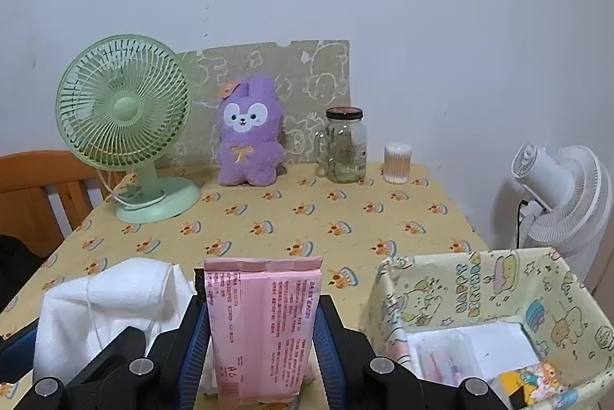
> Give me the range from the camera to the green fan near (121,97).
0.408m, roughly.
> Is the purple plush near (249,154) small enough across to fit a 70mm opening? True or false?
False
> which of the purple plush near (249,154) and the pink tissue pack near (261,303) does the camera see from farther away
Probably the purple plush.
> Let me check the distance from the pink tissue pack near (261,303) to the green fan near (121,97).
Best guess: 0.416m.
